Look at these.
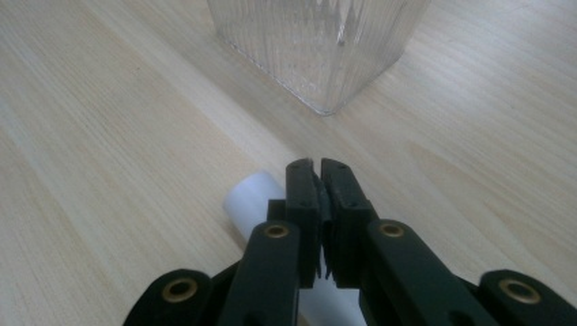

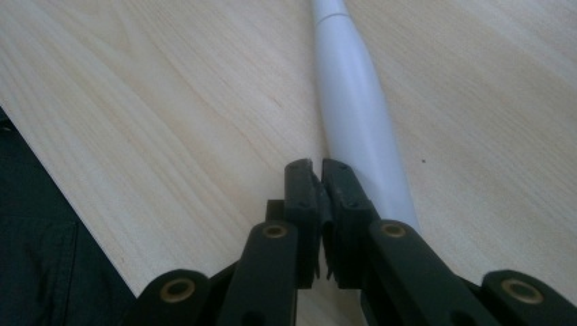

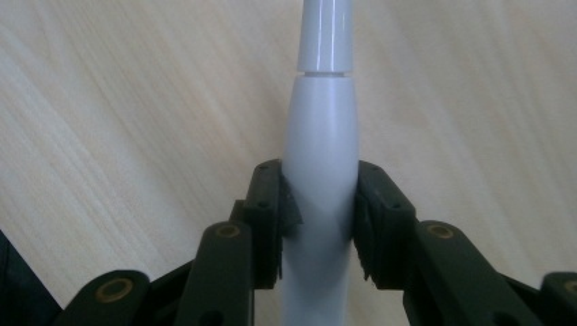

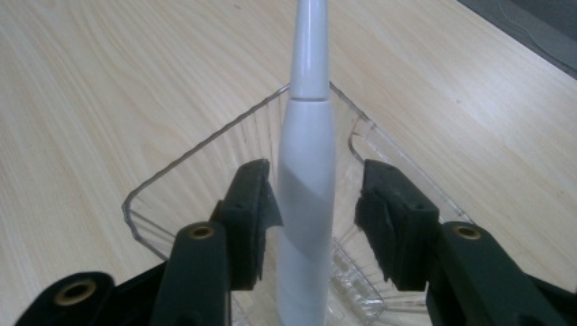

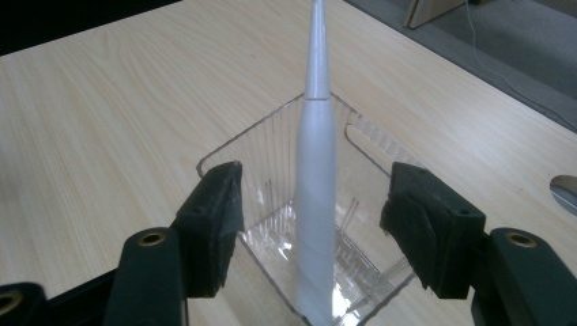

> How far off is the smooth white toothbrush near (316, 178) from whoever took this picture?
15.9 cm.
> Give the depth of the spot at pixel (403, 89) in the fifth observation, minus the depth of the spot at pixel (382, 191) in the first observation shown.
21.4 cm.
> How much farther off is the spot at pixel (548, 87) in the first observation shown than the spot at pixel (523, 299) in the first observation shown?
12.4 cm.
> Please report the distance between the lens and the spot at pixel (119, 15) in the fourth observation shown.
29.6 cm.
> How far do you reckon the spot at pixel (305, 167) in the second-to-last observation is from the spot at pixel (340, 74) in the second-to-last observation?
20.7 cm.
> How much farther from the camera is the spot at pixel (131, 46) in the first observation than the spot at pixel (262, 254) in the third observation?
11.0 cm.
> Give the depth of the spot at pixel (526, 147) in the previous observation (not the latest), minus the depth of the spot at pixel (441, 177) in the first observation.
9.7 cm.
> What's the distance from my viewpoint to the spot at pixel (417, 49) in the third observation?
14.6 cm.
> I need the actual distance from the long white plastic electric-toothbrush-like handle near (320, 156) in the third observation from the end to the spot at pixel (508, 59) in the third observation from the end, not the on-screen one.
13.3 cm.
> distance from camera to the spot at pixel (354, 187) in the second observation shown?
8.5 cm.
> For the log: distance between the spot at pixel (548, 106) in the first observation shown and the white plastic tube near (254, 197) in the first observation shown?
18.1 cm.
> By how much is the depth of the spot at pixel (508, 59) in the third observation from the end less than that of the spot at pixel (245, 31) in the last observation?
27.0 cm.
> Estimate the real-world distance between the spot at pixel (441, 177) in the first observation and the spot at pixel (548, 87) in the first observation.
10.0 cm.
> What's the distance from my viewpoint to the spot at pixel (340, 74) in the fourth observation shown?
27.3 cm.
